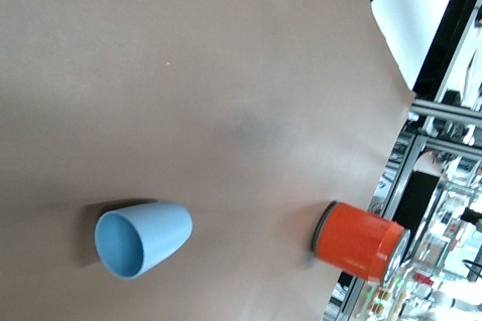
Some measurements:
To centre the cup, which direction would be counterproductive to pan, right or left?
right
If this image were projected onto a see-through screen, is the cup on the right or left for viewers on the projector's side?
left
